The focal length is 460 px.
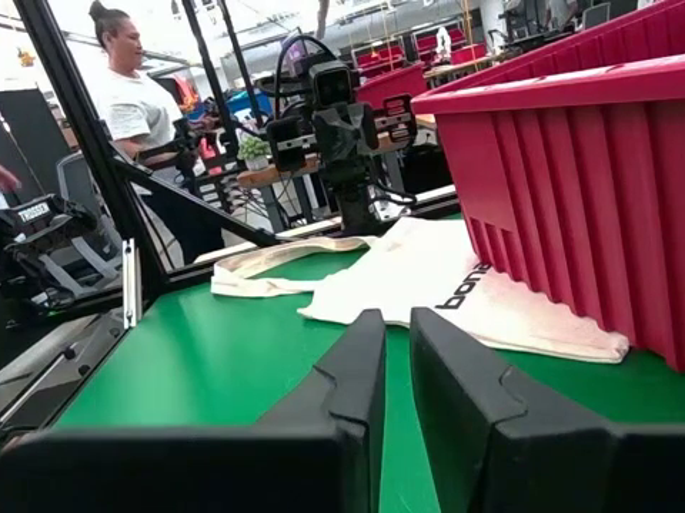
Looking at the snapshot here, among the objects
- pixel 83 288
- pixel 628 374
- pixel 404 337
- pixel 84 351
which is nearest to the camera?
pixel 628 374

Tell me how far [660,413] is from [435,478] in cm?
26.4

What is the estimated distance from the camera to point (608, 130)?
0.265 meters

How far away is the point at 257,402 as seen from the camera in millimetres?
424

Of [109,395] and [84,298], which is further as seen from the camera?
[84,298]

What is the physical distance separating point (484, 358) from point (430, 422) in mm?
19

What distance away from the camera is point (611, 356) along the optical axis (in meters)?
0.329

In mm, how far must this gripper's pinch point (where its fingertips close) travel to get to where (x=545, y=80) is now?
255

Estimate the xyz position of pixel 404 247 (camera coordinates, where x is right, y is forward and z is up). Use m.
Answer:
(0.086, 0.636, 0.013)

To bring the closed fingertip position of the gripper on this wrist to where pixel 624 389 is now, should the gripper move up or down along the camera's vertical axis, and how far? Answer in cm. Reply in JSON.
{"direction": "down", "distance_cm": 6.9}

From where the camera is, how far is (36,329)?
0.852 m

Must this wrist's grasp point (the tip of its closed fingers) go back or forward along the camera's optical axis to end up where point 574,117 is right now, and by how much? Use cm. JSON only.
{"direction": "forward", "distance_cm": 17.7}

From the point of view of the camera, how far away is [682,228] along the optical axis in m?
0.243

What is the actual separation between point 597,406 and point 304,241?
55.6 cm

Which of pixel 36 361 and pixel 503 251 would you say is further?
pixel 36 361

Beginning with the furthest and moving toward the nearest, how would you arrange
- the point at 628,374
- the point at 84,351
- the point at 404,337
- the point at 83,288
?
the point at 83,288
the point at 84,351
the point at 404,337
the point at 628,374

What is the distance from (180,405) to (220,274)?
0.332 meters

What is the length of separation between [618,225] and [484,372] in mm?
267

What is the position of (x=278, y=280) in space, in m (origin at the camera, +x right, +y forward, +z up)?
(-0.094, 0.689, -0.035)

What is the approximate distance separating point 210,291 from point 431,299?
40.8 centimetres

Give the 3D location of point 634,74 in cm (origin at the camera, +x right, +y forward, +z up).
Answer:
(14.2, 22.2, 8.8)

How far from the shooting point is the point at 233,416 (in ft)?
1.360

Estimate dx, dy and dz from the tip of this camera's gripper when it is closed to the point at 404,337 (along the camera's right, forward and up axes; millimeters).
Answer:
(48, 330, -58)

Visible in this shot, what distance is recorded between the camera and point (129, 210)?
2.546 feet

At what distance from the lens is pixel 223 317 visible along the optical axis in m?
0.633

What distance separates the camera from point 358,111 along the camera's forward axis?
54.6 centimetres

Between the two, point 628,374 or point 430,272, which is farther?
point 430,272
